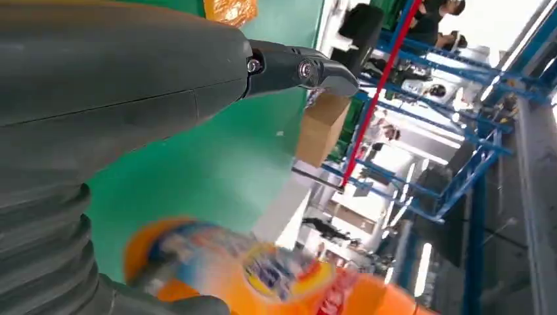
**Question:** Point (x=288, y=97) or point (x=97, y=207), which one's closer?
**Answer:** point (x=97, y=207)

**Question:** Can you tell if point (x=349, y=62) is more than 530 mm away from the camera? (Y/N)
**Answer:** Y

**Question:** Depth reading at point (x=360, y=35)?
**Answer:** roughly 912 mm

**Question:** Let me know the depth of point (x=351, y=63).
**Answer:** roughly 944 mm

